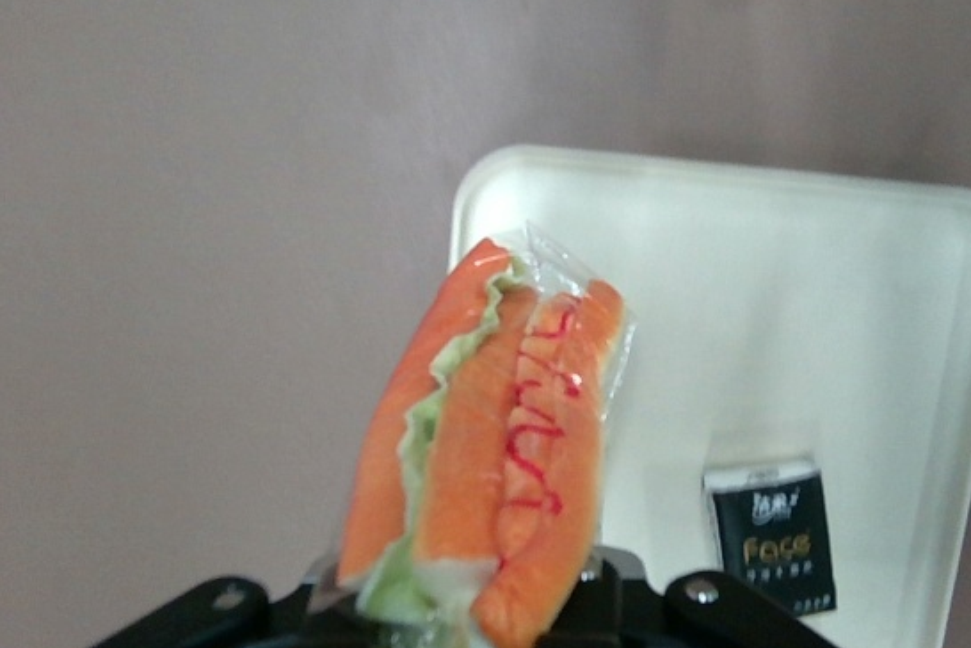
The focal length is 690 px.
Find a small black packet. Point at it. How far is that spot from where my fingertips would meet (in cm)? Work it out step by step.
Where the fingertips would meet: at (491, 512), depth ≈ 15.5 cm
Small black packet: at (770, 538), depth ≈ 31.9 cm
Forward = object depth − fingertip depth = 31.9 − 15.5 = 16.4 cm
Right of the fingertips ≈ 12.0 cm
Down from the fingertips ≈ 6.9 cm
Straight-line distance = √(forward² + right² + down²) = √(16.4² + 12.0² + 6.9²) = 21.5 cm
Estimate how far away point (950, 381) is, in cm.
33.7
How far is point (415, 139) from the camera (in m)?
0.327
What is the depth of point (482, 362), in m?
0.125
